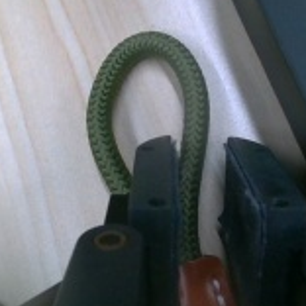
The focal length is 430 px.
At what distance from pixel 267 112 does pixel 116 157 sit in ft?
0.141

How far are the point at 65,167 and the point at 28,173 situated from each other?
0.011 metres

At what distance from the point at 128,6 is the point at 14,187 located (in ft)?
0.208

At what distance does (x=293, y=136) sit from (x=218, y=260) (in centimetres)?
4.3

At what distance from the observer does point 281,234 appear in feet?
0.236

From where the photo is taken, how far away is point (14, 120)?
0.128m

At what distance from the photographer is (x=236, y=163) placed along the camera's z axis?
87 mm

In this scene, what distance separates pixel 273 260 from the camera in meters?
0.073

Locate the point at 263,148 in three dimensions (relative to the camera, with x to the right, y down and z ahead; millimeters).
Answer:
(27, -1, 104)

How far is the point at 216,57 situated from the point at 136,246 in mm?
71

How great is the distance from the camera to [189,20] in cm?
12.5

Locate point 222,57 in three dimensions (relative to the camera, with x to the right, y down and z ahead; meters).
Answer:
(0.020, -0.027, 0.121)

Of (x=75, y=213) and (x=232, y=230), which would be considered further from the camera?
(x=75, y=213)

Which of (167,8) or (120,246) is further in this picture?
(167,8)

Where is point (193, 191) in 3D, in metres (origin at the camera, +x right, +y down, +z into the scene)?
(0.009, 0.008, 0.093)

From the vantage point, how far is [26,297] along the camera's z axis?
11.7 centimetres

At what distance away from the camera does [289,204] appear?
7.2 centimetres

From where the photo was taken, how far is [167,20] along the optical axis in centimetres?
12.6

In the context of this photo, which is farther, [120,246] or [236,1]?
[236,1]

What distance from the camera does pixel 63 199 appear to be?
121 mm
